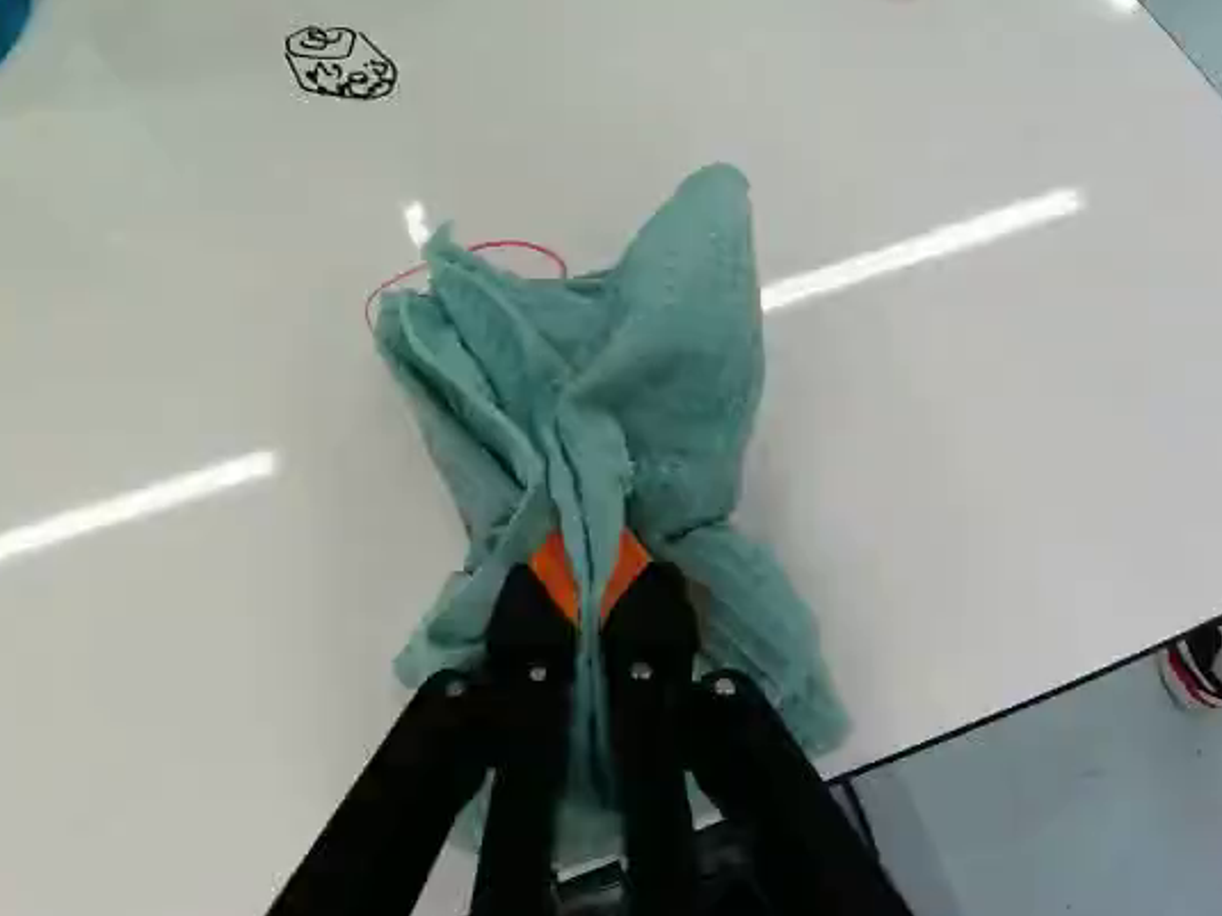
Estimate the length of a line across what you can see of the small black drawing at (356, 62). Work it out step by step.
Real size ≈ 6.1 cm
Edges: (288, 62), (394, 62)
Apparent size = 394 − 288 = 106 px
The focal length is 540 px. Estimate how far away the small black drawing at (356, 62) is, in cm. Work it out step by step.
Depth = focal length × real size ÷ apparent size = 540 × 6.1 ÷ 106 = 31.1 cm
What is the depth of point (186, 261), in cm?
27.0
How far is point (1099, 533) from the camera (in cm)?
20.9
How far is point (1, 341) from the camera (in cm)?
26.5
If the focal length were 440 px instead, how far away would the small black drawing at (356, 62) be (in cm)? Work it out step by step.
Depth = focal length × real size ÷ apparent size = 440 × 6.1 ÷ 106 = 25.3 cm
